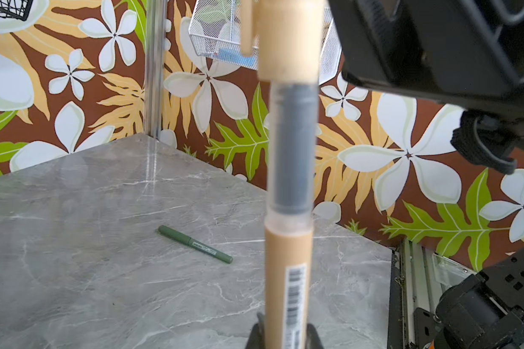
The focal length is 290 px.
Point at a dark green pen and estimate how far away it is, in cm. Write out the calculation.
Pixel: (166, 231)
Opposite edges: (158, 228), (232, 260)
Apparent size = √((232 − 158)² + (260 − 228)²) = 81 px
Real size ≈ 14.0 cm
Depth = focal length × real size ÷ apparent size = 290 × 14.0 ÷ 81 = 50.1 cm
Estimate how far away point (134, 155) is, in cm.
68.2
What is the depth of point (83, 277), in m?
0.39
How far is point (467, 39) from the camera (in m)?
0.07
